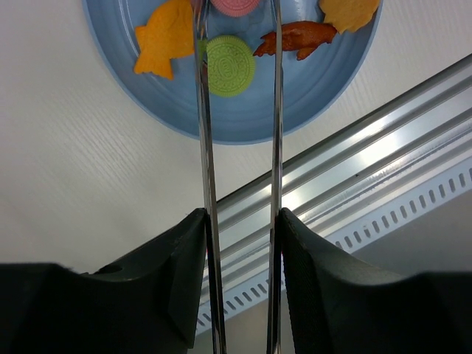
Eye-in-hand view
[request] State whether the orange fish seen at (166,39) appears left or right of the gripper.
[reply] Left, no doubt.
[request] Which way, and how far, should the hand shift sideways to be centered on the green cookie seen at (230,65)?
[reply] It comes to 0.9cm to the left.
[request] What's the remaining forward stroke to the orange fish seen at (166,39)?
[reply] 12.0cm from the fingertips.
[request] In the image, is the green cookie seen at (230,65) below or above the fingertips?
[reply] The green cookie seen at (230,65) appears above the fingertips in the image.
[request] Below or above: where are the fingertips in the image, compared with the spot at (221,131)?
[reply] The fingertips appear below the spot at (221,131) in the image.
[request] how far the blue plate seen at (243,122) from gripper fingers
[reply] Looks like 11.1cm.
